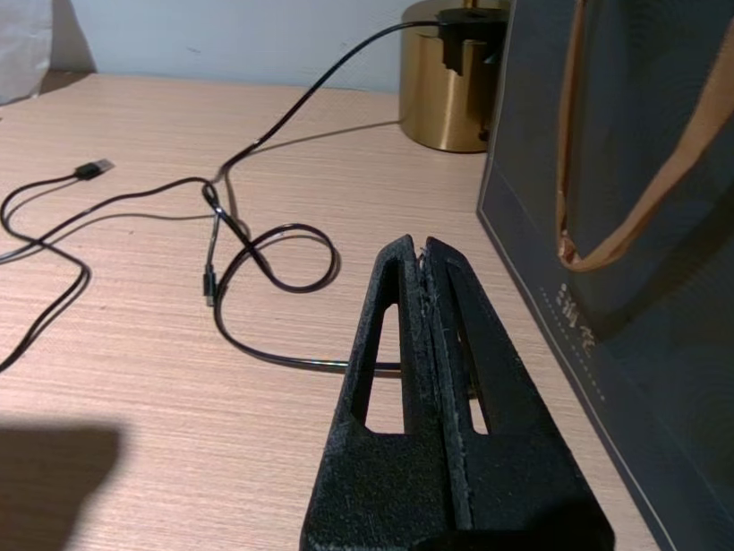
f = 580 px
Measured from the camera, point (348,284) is 40.1 cm away.
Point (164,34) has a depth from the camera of 60.0 cm.
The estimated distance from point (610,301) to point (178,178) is 35.9 cm.
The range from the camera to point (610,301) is 29.0 cm.
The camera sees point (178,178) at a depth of 49.0 cm.
